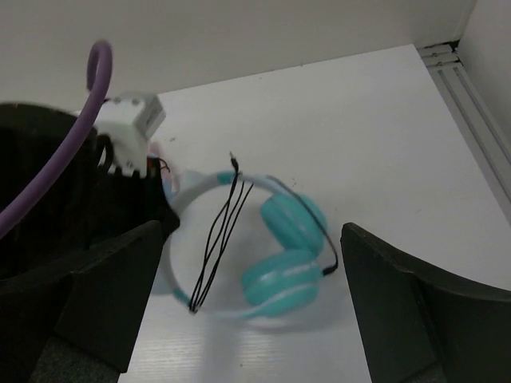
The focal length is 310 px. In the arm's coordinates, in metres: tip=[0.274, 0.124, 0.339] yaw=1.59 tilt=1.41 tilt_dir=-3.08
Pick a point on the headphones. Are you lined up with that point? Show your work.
Headphones: pixel (281, 283)
Where the gripper would land, going straight down: (299, 306)
Gap right in the image: about -0.016 m
Gap up in the image: about 0.019 m
Image right, in the arm's axes = (cos(yaw), sin(yaw)) = (cos(1.59), sin(1.59)) = (-0.019, 1.000)
Image up, in the arm's axes = (-sin(yaw), cos(yaw)) = (-1.000, -0.019)
Move = gap right * image right + gap up * image up = -0.016 * (-0.019, 1.000) + 0.019 * (-1.000, -0.019) = (-0.019, -0.016) m
Target = tip + move = (0.274, 0.124) + (-0.019, -0.016) = (0.255, 0.108) m
Length of the move = sqrt((-0.019)^2 + (-0.016)^2) = 0.025 m
Lined up (within 0.02 m)? 0.025 >= 0.02, so no
